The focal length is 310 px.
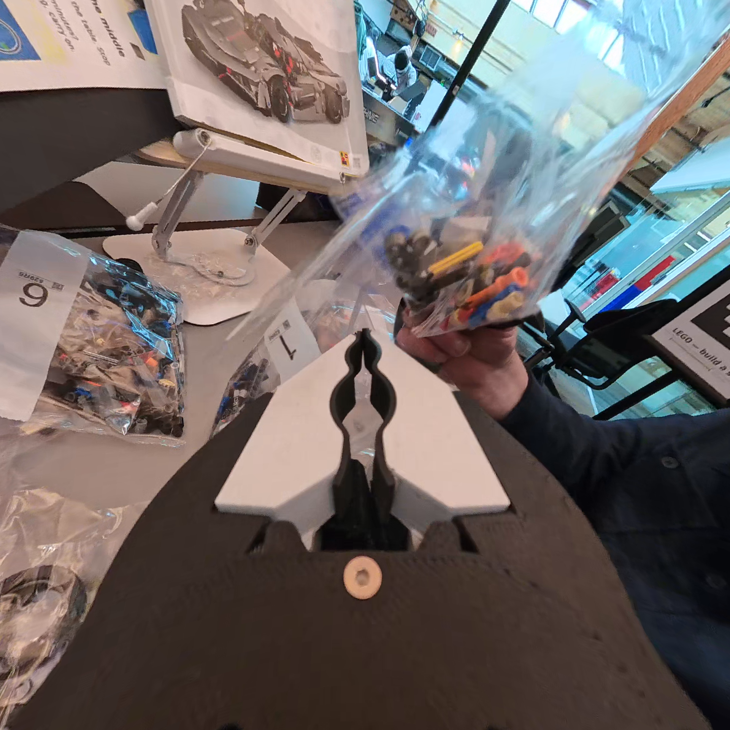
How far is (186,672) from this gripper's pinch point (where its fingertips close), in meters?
0.127

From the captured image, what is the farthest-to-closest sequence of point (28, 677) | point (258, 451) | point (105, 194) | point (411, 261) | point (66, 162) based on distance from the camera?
point (105, 194) > point (66, 162) > point (28, 677) > point (411, 261) > point (258, 451)

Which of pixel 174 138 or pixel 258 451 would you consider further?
pixel 174 138

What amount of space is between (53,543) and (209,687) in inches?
9.02

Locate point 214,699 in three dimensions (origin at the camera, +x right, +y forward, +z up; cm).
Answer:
(-1.9, 3.8, -4.1)

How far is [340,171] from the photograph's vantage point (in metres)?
0.409

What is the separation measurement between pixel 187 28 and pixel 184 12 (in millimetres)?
10

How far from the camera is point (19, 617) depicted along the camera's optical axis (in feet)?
0.496

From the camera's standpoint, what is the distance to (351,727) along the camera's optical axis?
3.6cm

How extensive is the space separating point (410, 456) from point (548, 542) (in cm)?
3.1

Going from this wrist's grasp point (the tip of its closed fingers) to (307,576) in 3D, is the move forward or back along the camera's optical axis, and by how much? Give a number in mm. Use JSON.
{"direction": "back", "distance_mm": 102}

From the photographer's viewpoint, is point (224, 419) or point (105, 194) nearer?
point (224, 419)

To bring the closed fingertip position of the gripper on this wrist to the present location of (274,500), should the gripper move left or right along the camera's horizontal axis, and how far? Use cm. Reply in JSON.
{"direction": "left", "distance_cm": 1.9}

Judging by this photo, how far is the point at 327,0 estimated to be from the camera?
0.368 metres

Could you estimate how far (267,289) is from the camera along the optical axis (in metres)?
0.452

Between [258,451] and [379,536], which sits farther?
[379,536]

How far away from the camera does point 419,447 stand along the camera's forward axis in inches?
3.01

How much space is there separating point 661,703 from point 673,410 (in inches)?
171.42

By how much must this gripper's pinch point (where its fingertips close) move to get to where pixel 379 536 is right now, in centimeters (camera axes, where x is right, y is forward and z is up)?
(1.3, 12.5, -17.0)

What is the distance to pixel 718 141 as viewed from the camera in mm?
4689

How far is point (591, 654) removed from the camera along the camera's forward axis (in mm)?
41

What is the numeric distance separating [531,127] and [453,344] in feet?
0.512

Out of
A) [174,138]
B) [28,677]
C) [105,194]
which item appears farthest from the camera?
[105,194]

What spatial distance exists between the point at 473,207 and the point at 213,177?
692 millimetres

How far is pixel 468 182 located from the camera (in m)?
0.102

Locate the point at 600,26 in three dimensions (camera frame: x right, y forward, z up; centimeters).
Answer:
(6.3, 8.2, 9.1)

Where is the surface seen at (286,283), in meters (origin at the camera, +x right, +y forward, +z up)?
(-0.128, 0.498, 0.133)
